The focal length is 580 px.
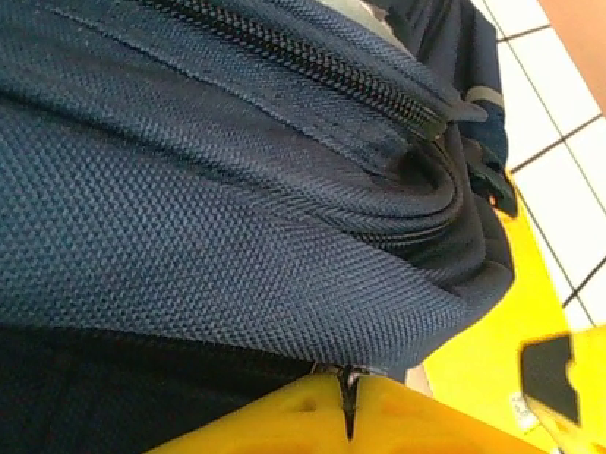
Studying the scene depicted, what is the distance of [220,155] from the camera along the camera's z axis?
0.264 feet

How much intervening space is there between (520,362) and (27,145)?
12.7 centimetres

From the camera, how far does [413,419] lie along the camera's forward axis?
0.250 feet

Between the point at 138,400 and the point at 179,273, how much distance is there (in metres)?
0.038

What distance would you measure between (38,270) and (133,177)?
15mm

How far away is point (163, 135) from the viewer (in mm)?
76

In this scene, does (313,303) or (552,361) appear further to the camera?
(552,361)

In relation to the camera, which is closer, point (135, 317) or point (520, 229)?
point (135, 317)

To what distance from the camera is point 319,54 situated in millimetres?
109

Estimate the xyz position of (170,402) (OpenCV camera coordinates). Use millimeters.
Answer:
(-22, 29, 100)

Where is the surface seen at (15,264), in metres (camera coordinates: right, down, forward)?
(-0.032, 0.004, 0.066)

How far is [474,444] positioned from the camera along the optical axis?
0.231 ft

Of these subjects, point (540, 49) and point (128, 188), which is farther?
point (540, 49)

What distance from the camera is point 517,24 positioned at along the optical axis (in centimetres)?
50.7

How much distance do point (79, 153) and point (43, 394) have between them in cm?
5.1

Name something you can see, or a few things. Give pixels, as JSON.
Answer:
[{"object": "closed zip", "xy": [164, 6]}]

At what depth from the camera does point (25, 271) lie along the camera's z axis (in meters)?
0.066

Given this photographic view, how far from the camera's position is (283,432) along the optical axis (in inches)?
2.90
